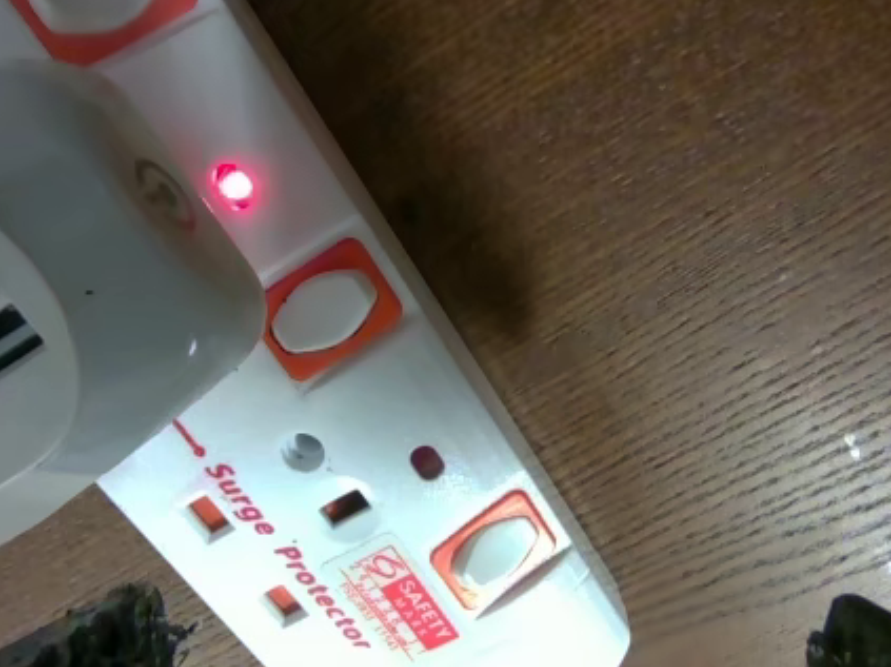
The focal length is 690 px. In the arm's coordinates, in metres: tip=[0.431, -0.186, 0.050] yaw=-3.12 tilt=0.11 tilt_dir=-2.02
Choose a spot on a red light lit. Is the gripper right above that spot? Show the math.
Red light lit: at (228, 186)
Going straight down, the gripper lands at: (490, 506)
Error right in the image ≈ -0.040 m
Error up in the image ≈ 0.057 m
Image right, in the arm's axes = (cos(yaw), sin(yaw)) = (cos(-3.12), sin(-3.12)) = (-1.000, -0.022)
Image up, in the arm's axes = (-sin(yaw), cos(yaw)) = (0.022, -1.000)
Move = error right × image right + error up × image up = -0.040 × (-1.000, -0.022) + 0.057 × (0.022, -1.000) = (0.041, -0.056) m
New position = tip + move = (0.431, -0.186) + (0.041, -0.056) = (0.472, -0.242) m
Length of the move = √(0.041² + (-0.056)²) = 0.069 m
Lined up (within 0.02 m)? 0.069 ≥ 0.02, so no
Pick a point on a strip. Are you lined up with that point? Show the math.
Strip: at (401, 520)
Going straight down, the gripper lands at: (490, 506)
Error right in the image ≈ -0.016 m
Error up in the image ≈ -0.002 m
Image right, in the arm's axes = (cos(yaw), sin(yaw)) = (cos(-3.12), sin(-3.12)) = (-1.000, -0.022)
Image up, in the arm's axes = (-sin(yaw), cos(yaw)) = (0.022, -1.000)
Move = error right × image right + error up × image up = -0.016 × (-1.000, -0.022) + (-0.002) × (0.022, -1.000) = (0.016, 0.002) m
New position = tip + move = (0.431, -0.186) + (0.016, 0.002) = (0.447, -0.184) m
Length of the move = √(0.016² + 0.002²) = 0.016 m
Lined up (within 0.02 m)? 0.016 < 0.02, so yes
